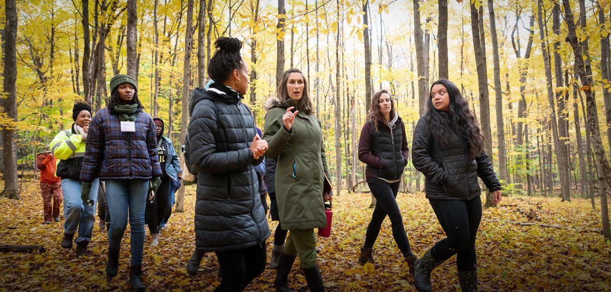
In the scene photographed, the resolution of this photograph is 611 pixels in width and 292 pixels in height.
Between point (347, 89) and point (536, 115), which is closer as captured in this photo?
point (536, 115)

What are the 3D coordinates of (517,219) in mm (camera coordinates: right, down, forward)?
(4669, 1628, 6691)

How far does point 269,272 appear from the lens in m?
3.65

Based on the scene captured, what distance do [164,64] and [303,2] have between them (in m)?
7.32

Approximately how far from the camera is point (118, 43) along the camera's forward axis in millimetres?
14945

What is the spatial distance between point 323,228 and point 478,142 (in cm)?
172

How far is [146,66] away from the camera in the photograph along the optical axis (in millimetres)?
22094

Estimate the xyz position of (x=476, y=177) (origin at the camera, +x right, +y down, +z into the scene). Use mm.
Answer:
(1692, 316, 3006)

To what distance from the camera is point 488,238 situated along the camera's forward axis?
508 centimetres

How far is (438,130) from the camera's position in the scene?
2977 millimetres

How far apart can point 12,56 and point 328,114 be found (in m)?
20.6

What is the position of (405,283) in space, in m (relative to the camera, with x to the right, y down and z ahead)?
(1.08, 1.48, 3.28)

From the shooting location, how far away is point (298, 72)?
308 cm

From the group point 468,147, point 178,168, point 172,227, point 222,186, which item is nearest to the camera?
point 222,186

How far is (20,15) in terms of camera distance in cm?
1418

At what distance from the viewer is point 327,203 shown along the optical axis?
3.04 meters

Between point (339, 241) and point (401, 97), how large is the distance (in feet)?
111

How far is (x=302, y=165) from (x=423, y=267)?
64.7 inches

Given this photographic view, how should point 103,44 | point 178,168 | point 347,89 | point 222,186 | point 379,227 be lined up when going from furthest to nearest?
point 347,89
point 103,44
point 178,168
point 379,227
point 222,186

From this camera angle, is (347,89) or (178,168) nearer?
(178,168)

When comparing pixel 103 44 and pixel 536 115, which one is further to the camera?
pixel 536 115

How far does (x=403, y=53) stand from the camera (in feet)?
87.0

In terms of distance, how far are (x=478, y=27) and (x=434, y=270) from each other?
6958mm
